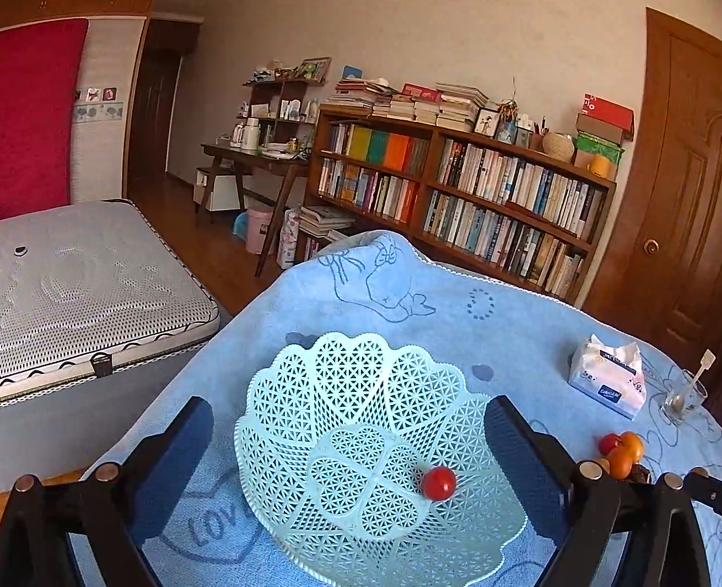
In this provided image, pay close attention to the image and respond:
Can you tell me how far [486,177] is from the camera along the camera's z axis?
135.9cm

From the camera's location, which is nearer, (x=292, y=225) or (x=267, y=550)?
(x=267, y=550)

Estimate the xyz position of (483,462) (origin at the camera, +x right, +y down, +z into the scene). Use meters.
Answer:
(0.102, 0.137, 0.241)

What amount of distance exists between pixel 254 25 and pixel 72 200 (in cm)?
250.2

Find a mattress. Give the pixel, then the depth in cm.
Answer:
[74,297], 82.4 cm

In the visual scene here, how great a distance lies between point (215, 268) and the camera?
211.1 centimetres

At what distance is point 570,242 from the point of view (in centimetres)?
112.9

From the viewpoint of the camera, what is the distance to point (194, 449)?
8.9cm

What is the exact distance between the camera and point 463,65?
4.521 ft

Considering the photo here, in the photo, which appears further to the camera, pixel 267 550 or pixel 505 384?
pixel 505 384

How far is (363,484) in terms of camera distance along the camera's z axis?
22.4 centimetres

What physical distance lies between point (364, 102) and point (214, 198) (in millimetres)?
1775

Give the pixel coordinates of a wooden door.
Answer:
(691, 209)

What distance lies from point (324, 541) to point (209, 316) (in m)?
0.94

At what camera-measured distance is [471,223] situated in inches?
57.21

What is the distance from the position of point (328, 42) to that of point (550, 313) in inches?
94.90

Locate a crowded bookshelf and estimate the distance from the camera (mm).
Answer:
[460,203], 1468 mm

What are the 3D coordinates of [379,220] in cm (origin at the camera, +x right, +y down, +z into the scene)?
(9.8, -38.3, 174.6)

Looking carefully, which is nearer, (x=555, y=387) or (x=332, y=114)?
(x=555, y=387)

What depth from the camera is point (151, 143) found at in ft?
13.72
